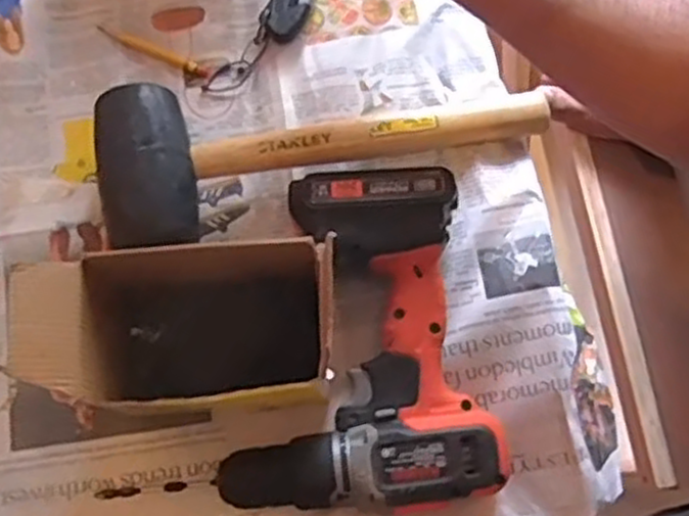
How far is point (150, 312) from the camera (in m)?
0.474
